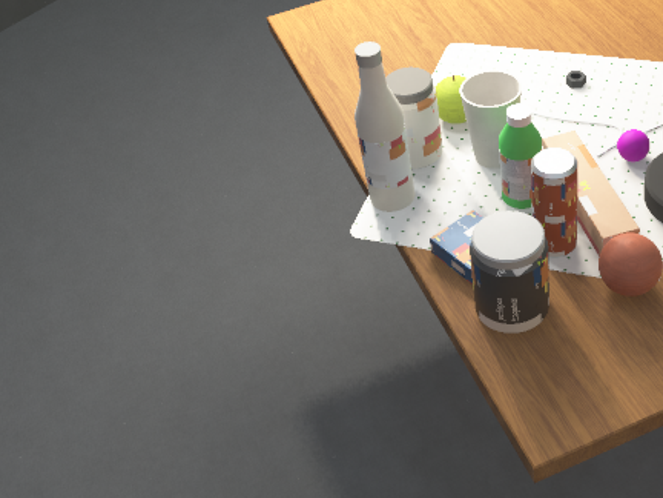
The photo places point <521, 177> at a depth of 117 centimetres.
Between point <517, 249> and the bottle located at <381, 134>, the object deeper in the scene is the bottle located at <381, 134>.
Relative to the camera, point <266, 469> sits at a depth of 184 centimetres.
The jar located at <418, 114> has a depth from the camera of 122 centimetres.
